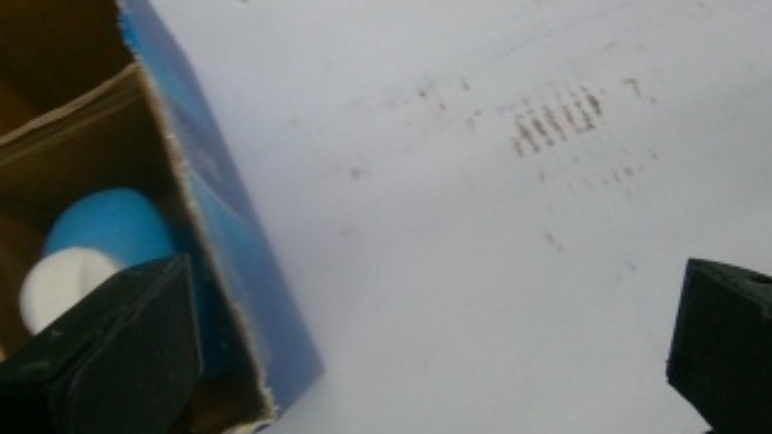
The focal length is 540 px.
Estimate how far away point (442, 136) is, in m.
0.382
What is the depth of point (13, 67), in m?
0.313
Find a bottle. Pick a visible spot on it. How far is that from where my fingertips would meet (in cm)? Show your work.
Where the fingertips would meet: pixel (426, 273), depth ≈ 11.2 cm
Bottle: pixel (109, 228), depth ≈ 20.1 cm
Ahead = object depth - fingertip depth = 20.1 - 11.2 = 8.9 cm
Right of the fingertips ≈ -11.1 cm
Down from the fingertips ≈ -1.2 cm
Total distance = √(ahead² + right² + down²) = √(8.9² + (-11.1)² + (-1.2)²) = 14.3 cm
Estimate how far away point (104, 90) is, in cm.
21.5
